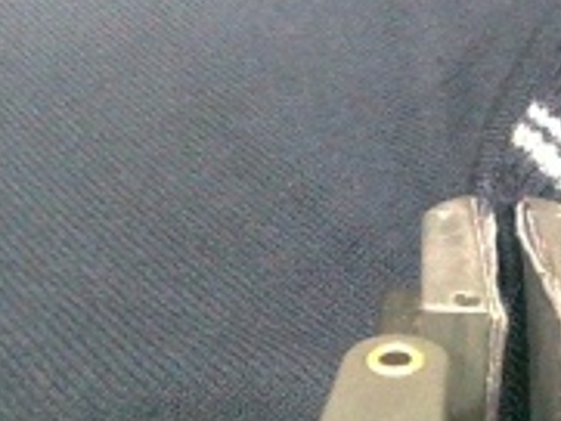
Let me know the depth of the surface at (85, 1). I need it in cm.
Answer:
around 18.6 centimetres
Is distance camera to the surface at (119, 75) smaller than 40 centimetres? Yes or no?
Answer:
yes
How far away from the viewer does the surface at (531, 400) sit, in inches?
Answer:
around 3.4 inches
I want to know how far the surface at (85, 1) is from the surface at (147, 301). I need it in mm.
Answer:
around 94 millimetres
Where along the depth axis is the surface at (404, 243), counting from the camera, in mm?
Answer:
around 137 millimetres
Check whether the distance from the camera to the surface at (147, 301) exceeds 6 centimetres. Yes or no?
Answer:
yes
